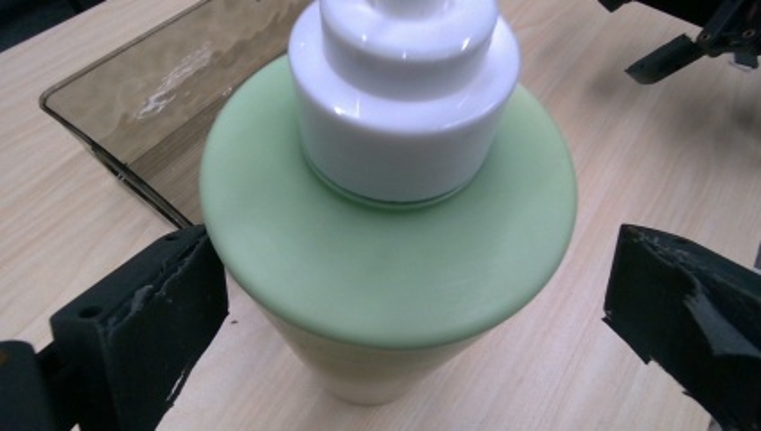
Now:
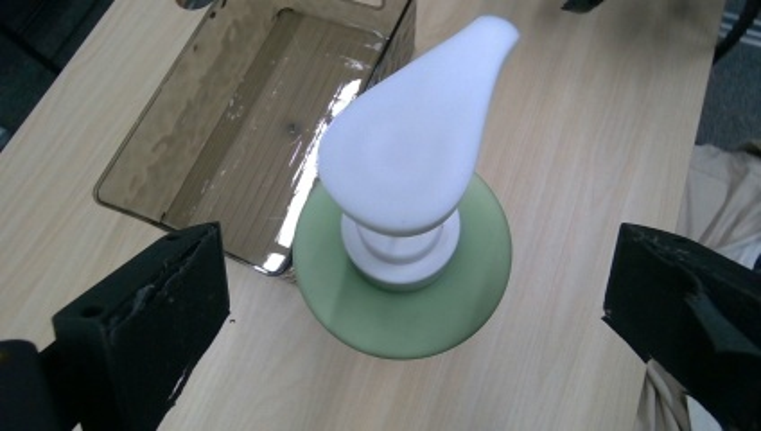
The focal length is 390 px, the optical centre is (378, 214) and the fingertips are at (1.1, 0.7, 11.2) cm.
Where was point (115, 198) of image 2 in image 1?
[71, 114]
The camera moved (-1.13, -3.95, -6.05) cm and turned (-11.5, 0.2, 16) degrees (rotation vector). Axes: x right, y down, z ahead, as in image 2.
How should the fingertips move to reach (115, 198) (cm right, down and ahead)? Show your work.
Match in image 1: (71, 114)
Lens distortion: small
Without the rotation = (71, 114) rotated by (11.5, -0.2, -16) degrees = (25, 123)
Disparity in x = 25 - 115 = -90 px
Pixels from centre = 25 - 378 = -353 px
Depth = (focal length × move right - pixels from centre × move ahead) / disparity = (390 × (-1.13) - (-353) × (-6.05)) / (-90) = (-440.7 - 2135.65) / (-90) = -2576.35 / (-90) = 28.6 cm
Right of the camera ≈ -19.5 cm
Down from the camera ≈ -1.2 cm
From the fingertips = (right, down, depth) - fingertips = (-19.5, -1.2, 28.6) - (1.1, 0.7, 11.2) = (-20.6, -1.9, 17.4) cm
Between the fingers? no
